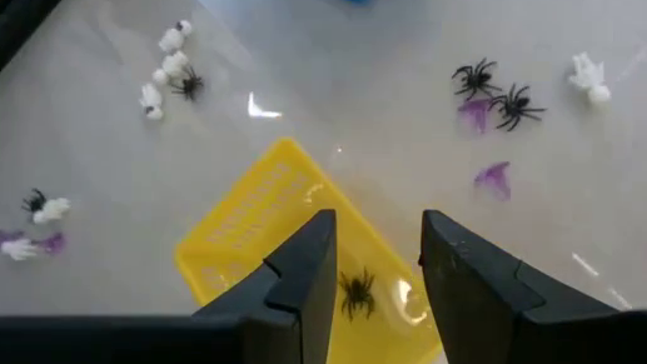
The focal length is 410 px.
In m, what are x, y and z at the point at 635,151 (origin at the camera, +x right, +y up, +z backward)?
(0.186, 0.018, -0.229)

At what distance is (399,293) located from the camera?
0.872 feet

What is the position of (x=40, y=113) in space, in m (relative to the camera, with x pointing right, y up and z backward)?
(-0.301, 0.074, -0.448)

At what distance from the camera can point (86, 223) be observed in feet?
1.289

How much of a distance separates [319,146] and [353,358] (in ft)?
0.492

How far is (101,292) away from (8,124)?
0.794ft

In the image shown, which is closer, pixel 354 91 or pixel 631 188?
pixel 631 188

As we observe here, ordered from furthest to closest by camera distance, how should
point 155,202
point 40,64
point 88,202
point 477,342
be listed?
point 40,64 → point 88,202 → point 155,202 → point 477,342

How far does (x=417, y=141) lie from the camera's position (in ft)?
0.924

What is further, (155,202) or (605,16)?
(155,202)

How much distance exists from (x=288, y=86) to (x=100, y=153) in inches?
8.01

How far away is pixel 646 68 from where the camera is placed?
233mm

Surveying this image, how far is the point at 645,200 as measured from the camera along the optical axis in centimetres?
22.4

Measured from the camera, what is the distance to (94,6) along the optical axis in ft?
1.462

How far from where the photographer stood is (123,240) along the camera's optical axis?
37.2 cm

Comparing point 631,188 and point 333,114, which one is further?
point 333,114

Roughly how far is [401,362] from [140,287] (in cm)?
22.6

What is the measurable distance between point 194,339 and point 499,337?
5.1cm

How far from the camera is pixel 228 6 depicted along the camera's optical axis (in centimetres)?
37.1

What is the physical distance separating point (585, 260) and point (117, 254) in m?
0.364

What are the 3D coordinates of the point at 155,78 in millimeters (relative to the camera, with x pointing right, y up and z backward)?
(-154, 96, -382)

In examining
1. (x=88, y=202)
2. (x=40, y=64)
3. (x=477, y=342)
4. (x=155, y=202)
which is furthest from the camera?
(x=40, y=64)

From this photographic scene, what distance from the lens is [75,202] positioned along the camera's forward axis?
40.3cm
